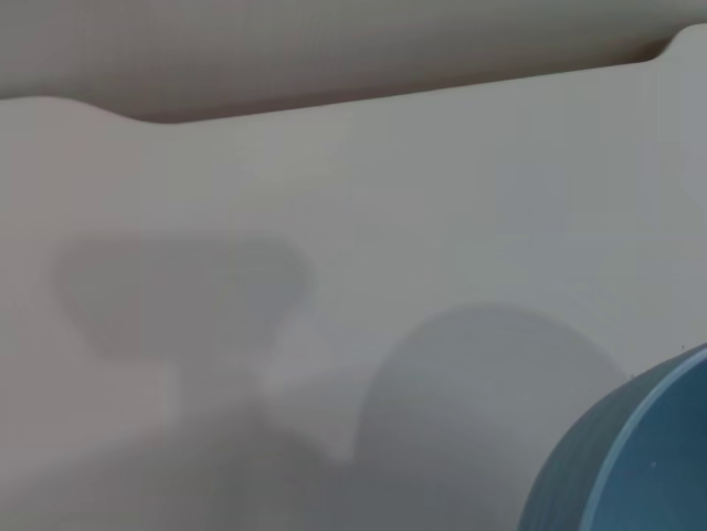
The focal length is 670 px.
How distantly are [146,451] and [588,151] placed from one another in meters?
0.285

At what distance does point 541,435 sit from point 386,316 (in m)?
0.087

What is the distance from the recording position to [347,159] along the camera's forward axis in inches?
13.65

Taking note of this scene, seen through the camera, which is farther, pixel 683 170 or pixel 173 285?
pixel 683 170

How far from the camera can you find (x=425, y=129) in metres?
0.368

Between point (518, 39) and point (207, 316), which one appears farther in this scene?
point (518, 39)

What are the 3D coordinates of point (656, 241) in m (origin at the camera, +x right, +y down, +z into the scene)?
(0.169, -0.015, 0.369)

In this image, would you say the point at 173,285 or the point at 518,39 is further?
the point at 518,39

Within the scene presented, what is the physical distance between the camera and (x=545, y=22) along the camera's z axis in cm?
41.1

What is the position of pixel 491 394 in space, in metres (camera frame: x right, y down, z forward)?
(0.066, 0.057, 0.308)

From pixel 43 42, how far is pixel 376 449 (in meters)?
0.236

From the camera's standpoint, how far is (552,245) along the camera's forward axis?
35.2 centimetres

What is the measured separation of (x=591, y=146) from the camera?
390 millimetres

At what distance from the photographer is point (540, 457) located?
0.300 meters

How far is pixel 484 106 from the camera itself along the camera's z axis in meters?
0.386

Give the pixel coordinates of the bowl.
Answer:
(630,458)

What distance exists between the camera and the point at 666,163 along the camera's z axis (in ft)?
1.304

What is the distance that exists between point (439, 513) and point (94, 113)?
24.2cm
